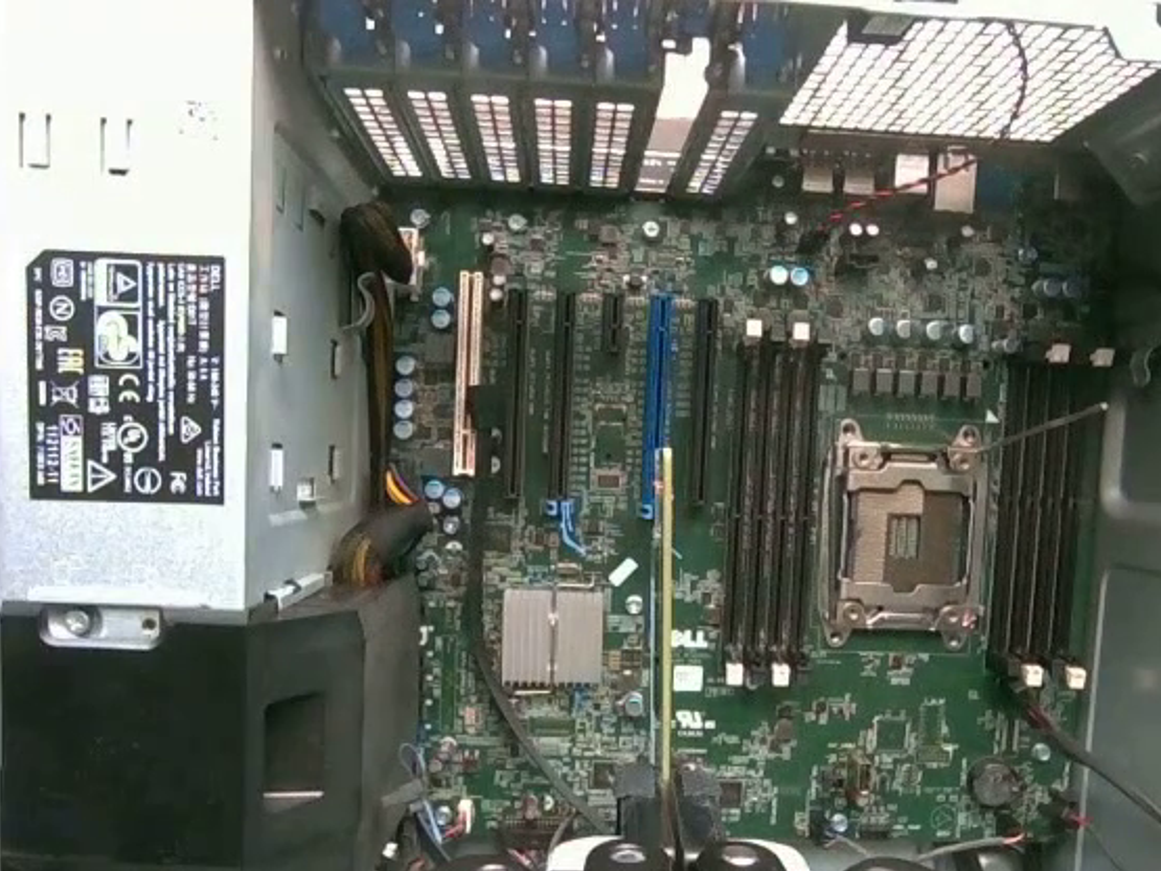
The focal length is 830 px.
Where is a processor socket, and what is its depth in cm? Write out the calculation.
Pixel: (904, 507)
Endpoints: (898, 630), (907, 446)
Size in the image = √((907 - 898)² + (630 - 446)²) = 184 px
Physical size ≈ 8.3 cm
Depth = focal length · physical size / size in the image = 830 · 8.3 / 184 = 37.4 cm
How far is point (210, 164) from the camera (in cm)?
21.0
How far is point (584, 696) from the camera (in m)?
0.371
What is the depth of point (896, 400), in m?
0.370
